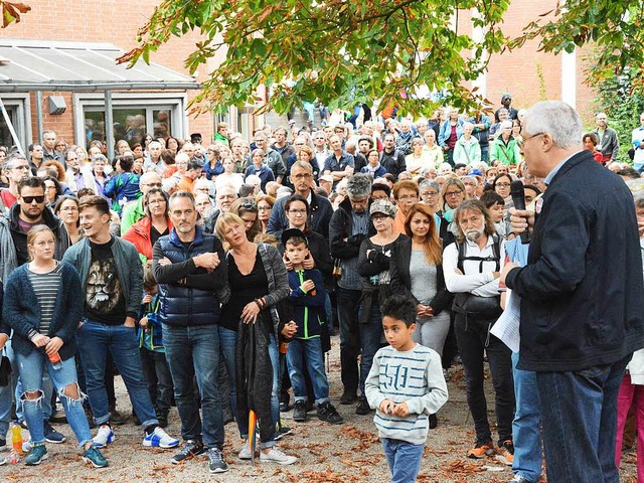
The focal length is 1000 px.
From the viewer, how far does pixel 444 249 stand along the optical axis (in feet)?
28.4

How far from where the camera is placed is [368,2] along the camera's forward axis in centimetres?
889

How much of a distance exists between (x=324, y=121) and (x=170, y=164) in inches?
487

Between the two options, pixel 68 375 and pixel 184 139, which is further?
pixel 184 139

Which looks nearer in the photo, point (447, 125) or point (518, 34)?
point (447, 125)

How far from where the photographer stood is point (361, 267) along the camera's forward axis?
8906 mm

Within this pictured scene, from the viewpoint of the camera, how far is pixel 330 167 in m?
16.5

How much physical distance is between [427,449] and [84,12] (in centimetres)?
1698

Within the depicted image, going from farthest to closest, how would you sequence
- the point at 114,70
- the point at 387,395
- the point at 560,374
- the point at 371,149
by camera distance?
the point at 114,70 > the point at 371,149 > the point at 387,395 > the point at 560,374

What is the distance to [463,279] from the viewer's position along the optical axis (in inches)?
304

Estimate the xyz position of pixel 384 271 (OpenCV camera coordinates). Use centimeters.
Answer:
(56, 26, 887)

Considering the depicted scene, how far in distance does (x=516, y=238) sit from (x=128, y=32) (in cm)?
1850

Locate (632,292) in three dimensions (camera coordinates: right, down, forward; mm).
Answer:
(1422, 233, 4574)

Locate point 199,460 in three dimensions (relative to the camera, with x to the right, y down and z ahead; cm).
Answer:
(-95, 170, 776)

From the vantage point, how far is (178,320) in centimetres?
754

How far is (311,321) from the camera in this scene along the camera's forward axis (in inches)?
351

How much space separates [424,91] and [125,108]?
22.6ft

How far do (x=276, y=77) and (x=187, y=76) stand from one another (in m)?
13.6

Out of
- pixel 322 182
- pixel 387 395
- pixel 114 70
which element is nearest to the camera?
pixel 387 395

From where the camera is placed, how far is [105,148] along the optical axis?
2050cm

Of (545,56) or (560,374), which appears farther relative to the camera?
(545,56)

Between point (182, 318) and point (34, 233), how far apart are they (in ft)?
4.47

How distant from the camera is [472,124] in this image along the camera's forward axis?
67.6 feet
